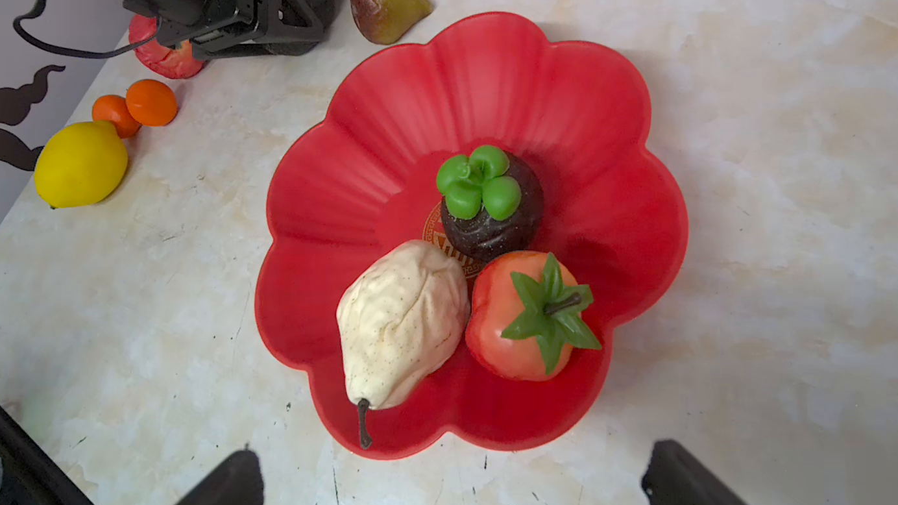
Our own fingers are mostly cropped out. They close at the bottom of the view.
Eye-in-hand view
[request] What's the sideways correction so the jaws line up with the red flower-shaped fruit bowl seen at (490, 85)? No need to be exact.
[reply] 2 cm right
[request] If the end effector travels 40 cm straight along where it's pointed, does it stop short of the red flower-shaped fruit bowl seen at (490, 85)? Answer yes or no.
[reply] no
